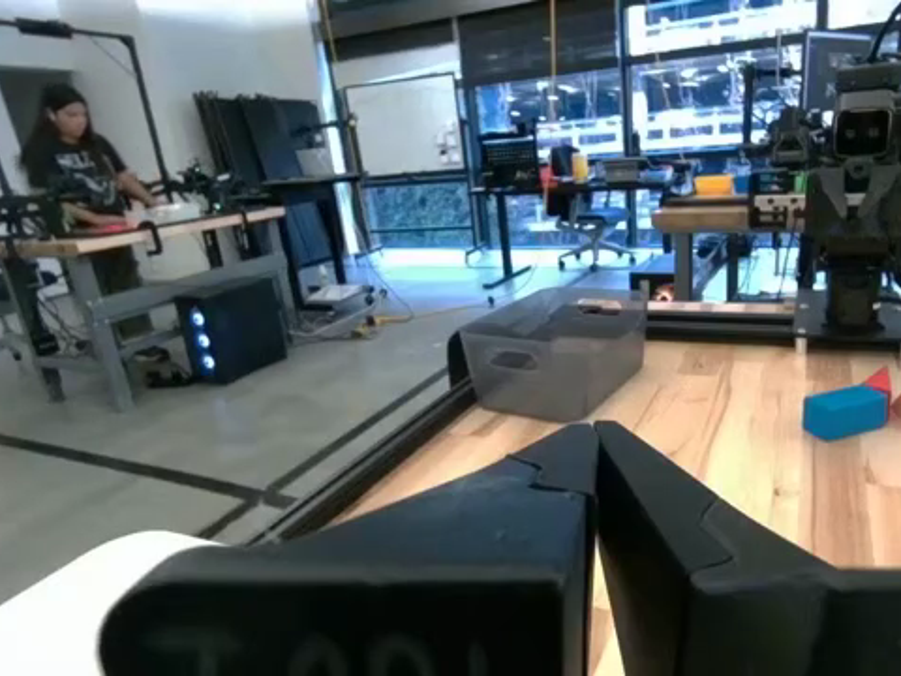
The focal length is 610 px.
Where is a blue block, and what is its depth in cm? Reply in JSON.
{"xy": [841, 412], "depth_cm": 50.2}
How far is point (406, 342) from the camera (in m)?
3.777
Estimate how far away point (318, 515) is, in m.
0.443
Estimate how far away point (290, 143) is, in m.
4.464
